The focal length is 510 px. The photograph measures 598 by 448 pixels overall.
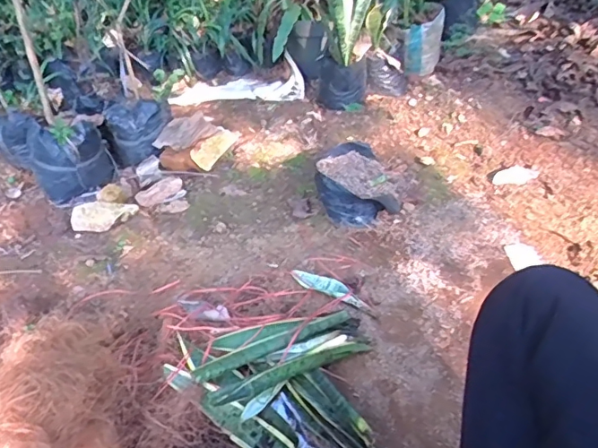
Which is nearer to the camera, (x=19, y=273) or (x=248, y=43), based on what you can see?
(x=19, y=273)

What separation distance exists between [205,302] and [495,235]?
0.605 metres

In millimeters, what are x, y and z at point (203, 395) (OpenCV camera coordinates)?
(-153, 274, 817)

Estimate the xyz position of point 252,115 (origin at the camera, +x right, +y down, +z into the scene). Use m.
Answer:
(-0.143, -0.336, 1.574)

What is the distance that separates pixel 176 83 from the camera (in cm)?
168.3

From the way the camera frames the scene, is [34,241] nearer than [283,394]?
No

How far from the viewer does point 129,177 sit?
1.374m

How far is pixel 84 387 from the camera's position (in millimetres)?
727

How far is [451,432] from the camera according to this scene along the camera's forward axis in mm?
752

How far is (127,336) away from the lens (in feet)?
3.111

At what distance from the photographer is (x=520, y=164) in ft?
3.957

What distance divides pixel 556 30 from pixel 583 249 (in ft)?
2.940

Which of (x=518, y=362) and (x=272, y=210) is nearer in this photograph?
(x=518, y=362)

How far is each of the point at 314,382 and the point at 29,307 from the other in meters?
0.613

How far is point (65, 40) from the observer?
1757 millimetres

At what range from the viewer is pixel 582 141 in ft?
4.002

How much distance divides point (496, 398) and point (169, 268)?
79.5cm

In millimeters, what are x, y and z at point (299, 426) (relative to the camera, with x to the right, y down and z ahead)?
(0, 308, 772)

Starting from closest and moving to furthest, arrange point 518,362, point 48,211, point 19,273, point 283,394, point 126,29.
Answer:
point 518,362 < point 283,394 < point 19,273 < point 48,211 < point 126,29

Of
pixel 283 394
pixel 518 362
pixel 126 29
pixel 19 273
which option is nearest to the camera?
pixel 518 362

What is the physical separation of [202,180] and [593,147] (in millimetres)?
966

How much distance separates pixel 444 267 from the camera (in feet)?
3.334

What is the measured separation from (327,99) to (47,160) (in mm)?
805
